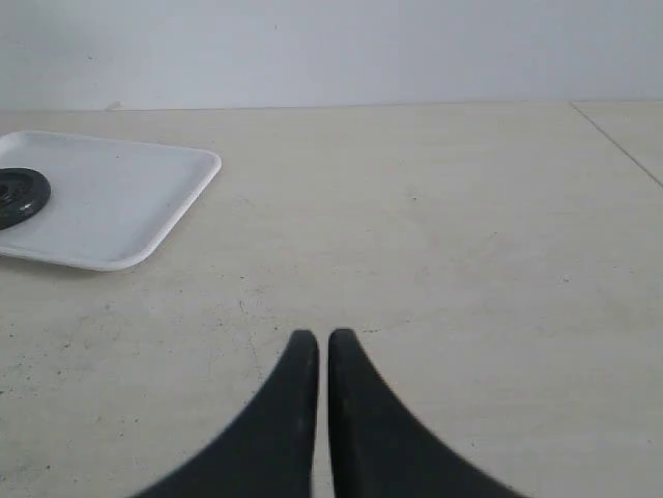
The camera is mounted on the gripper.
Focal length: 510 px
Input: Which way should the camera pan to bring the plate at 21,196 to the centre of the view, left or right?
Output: Left
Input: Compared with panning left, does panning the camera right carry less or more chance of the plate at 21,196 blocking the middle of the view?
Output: Less
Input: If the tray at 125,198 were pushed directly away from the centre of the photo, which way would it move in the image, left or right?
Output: Left
